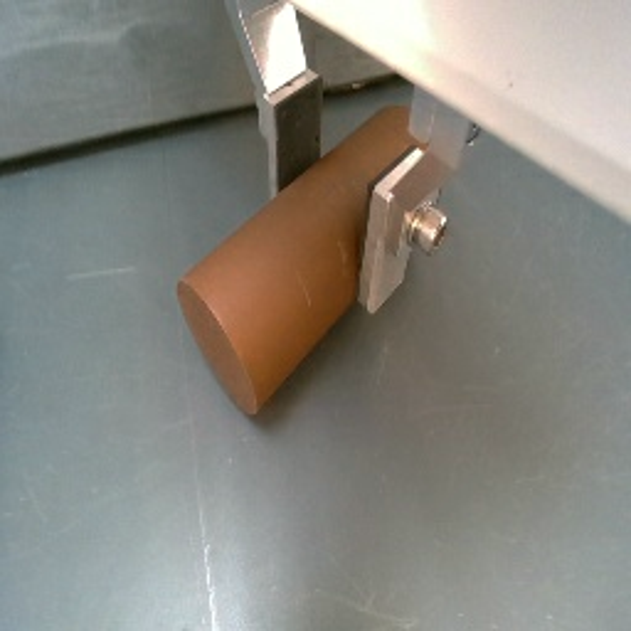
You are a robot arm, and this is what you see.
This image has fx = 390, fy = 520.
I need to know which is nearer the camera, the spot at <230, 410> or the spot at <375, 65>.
The spot at <230, 410>.
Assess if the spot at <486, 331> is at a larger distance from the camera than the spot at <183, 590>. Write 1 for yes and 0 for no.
1
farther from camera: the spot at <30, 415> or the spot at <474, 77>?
The spot at <30, 415>.
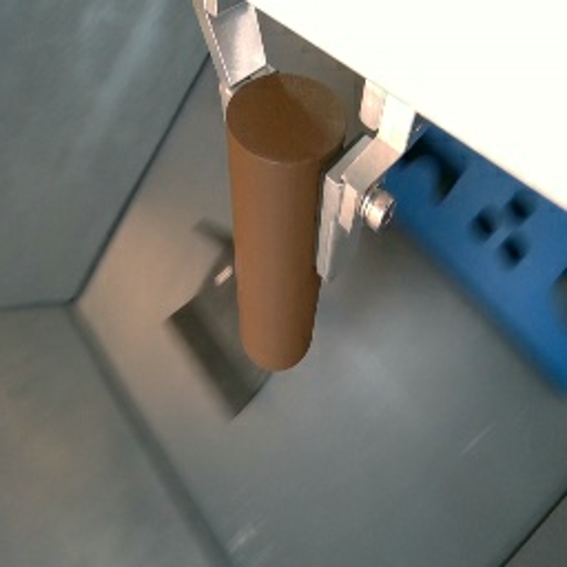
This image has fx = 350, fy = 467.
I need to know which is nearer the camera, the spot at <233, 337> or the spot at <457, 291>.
The spot at <457, 291>.
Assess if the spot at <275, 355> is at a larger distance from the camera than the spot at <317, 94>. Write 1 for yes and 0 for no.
1
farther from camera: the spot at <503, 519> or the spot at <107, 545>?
The spot at <107, 545>.
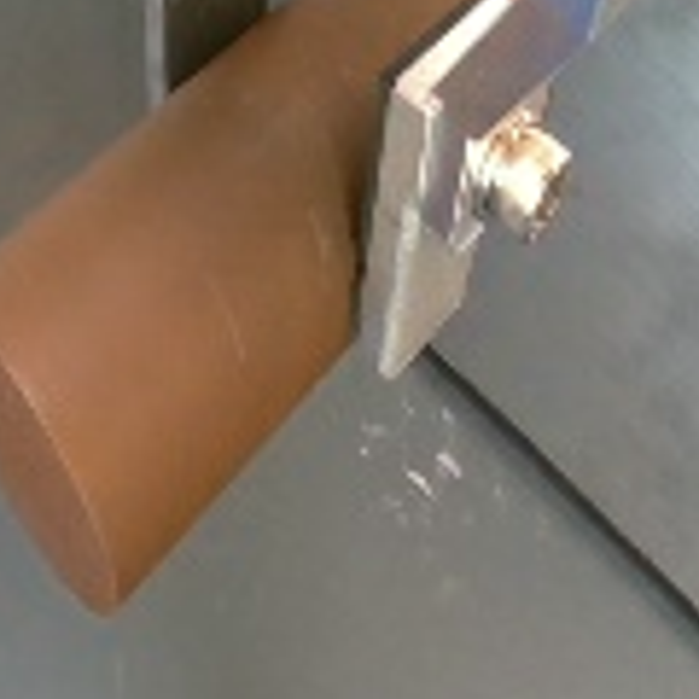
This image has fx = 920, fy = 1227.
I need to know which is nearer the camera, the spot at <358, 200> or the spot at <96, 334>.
The spot at <96, 334>.
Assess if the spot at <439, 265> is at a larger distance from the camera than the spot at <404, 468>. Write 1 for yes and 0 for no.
0
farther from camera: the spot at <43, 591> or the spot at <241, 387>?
The spot at <43, 591>.
